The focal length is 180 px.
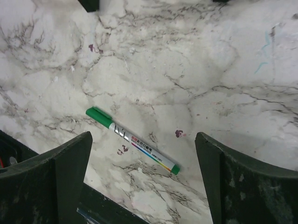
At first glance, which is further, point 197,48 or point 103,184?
point 103,184

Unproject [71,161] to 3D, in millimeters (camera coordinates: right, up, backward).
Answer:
(-49, -30, -113)

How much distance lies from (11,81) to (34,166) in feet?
1.100

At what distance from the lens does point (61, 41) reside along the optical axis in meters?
0.253

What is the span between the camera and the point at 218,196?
0.100 m

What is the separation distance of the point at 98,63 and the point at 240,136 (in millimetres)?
181

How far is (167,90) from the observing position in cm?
19.4

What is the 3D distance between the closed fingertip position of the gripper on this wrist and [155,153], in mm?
73

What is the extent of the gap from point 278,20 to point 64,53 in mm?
249

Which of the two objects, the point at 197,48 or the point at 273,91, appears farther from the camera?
the point at 197,48

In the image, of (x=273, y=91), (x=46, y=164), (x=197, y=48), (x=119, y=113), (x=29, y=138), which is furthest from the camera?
(x=29, y=138)

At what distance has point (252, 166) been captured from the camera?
0.081 m

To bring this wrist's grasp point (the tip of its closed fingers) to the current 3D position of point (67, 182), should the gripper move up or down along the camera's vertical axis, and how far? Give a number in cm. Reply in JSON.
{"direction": "down", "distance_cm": 2.1}

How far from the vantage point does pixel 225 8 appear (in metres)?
0.153

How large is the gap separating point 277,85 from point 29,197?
0.180 meters

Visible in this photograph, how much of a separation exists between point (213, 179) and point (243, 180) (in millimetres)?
37

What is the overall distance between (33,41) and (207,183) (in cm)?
31.5

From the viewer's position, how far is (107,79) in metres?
0.229

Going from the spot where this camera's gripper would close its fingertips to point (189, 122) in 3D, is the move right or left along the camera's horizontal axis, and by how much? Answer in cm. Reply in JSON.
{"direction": "right", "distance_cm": 4.6}

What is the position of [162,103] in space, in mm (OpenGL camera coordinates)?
(13, 11, -199)

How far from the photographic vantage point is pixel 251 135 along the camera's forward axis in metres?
0.165

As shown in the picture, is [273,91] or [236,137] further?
[236,137]

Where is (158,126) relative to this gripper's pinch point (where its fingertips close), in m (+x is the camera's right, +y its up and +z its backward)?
(0.014, 0.005, -0.059)

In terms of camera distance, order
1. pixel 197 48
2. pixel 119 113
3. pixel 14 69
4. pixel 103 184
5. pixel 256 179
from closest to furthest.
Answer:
pixel 256 179
pixel 197 48
pixel 119 113
pixel 103 184
pixel 14 69

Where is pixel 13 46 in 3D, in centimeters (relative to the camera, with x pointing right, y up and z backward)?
(-23.4, 11.4, -30.8)

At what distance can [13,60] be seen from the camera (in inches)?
12.45

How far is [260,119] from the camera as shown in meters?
0.158
